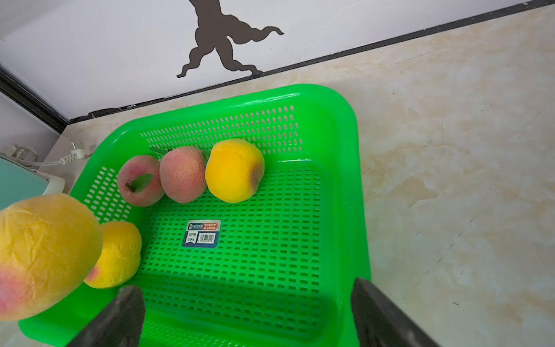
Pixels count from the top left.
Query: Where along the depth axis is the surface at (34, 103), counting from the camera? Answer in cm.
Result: about 61.4 centimeters
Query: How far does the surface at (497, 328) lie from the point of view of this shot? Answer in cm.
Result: about 22.8 centimeters
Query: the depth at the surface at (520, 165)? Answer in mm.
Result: about 280 millimeters
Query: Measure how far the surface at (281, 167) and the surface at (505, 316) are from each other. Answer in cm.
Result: about 24.3 centimeters
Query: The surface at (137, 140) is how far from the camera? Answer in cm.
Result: about 37.2 centimeters
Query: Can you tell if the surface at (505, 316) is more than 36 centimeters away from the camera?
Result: no
